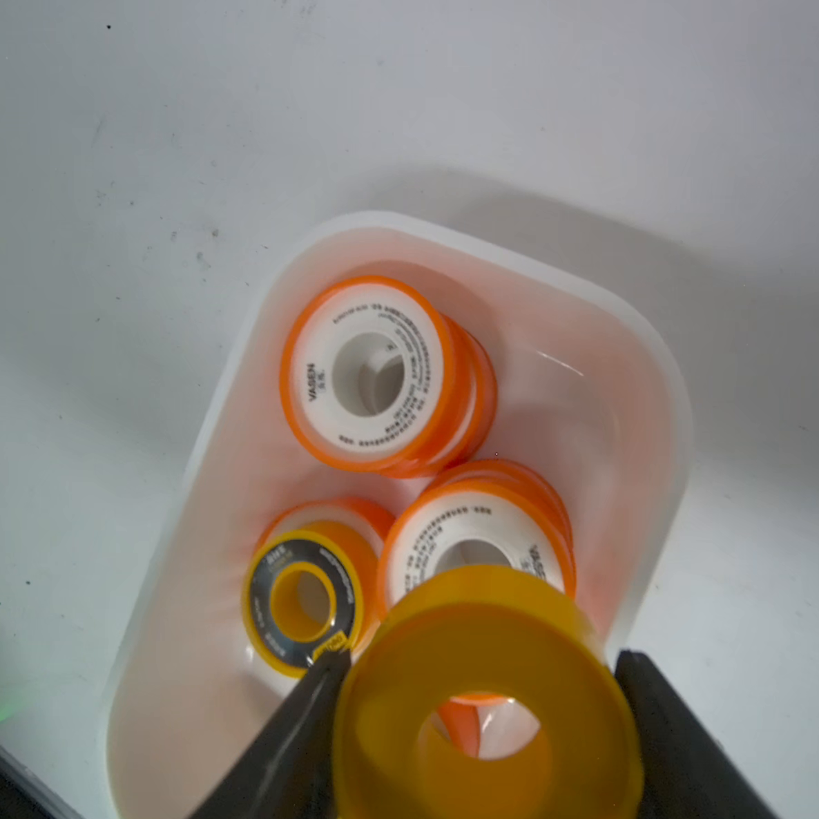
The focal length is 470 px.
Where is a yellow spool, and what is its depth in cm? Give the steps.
Location: (480, 628)
Edges: (340, 697), (623, 697)
Apparent span = 623 - 340 = 283 px
Actual span ~ 4.4 cm
Distance from the camera = focal length * actual span / apparent span = 470 * 4.4 / 283 = 7.3 cm
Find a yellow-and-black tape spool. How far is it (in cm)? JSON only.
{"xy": [297, 623], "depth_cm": 18.4}
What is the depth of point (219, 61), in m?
0.259
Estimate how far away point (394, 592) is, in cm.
16.6
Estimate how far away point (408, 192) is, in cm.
23.2
